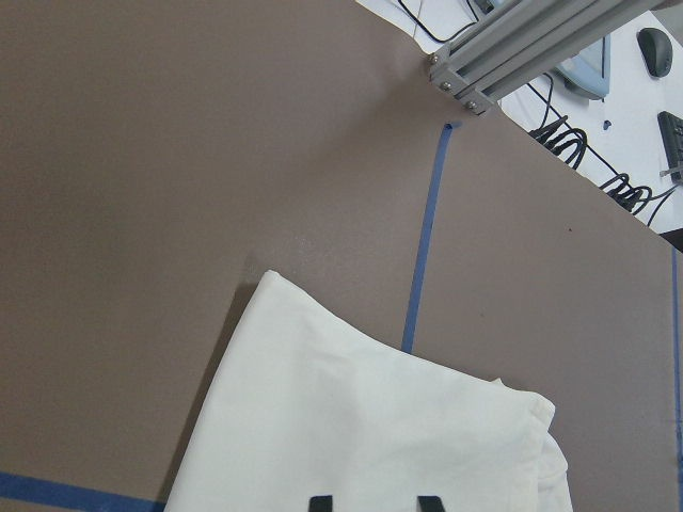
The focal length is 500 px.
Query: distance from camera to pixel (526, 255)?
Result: Approximately 47.0 cm.
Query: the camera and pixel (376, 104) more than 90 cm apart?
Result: Nope.
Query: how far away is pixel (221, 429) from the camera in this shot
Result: Approximately 27.8 cm.
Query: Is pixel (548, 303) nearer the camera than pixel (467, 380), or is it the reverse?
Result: Pixel (467, 380).
